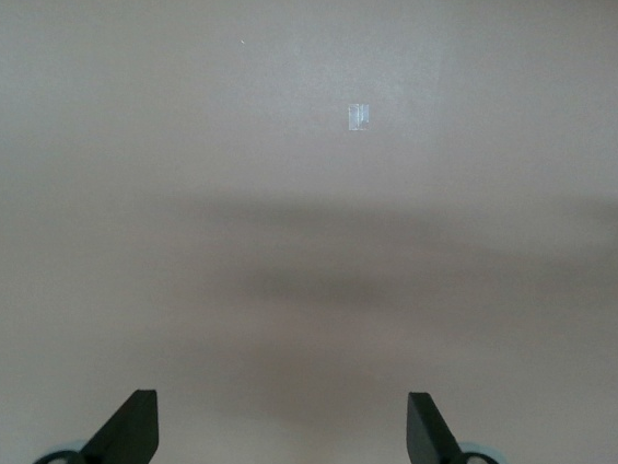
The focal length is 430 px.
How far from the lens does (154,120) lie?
0.535 metres

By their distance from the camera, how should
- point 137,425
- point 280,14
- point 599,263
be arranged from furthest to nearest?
point 599,263
point 280,14
point 137,425

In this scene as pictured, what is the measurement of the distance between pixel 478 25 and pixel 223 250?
411 millimetres

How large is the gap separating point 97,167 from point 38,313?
9.44 inches

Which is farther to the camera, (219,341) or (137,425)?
(219,341)

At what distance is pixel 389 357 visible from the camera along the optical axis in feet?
1.913

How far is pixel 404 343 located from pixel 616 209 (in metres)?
0.314

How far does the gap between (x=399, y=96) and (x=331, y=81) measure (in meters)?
0.083

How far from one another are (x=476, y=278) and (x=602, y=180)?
190 millimetres

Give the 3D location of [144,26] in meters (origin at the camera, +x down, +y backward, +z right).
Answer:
(-0.246, -0.509, -0.196)

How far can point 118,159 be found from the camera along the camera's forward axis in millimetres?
549

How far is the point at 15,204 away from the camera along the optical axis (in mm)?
573

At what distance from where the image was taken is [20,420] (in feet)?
2.154

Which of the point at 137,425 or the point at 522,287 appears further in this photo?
the point at 522,287

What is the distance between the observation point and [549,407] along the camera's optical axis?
0.581 meters

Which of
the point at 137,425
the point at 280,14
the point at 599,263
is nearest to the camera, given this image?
the point at 137,425

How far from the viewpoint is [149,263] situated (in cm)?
58.0

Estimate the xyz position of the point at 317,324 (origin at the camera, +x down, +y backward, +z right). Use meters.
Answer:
(0.127, -0.581, 0.012)

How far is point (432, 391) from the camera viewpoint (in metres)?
0.587

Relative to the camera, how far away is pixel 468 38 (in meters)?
0.488

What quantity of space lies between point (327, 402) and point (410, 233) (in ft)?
0.888

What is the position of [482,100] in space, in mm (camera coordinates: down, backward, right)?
(-156, -502, 206)

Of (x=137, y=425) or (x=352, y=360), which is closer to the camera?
(x=137, y=425)
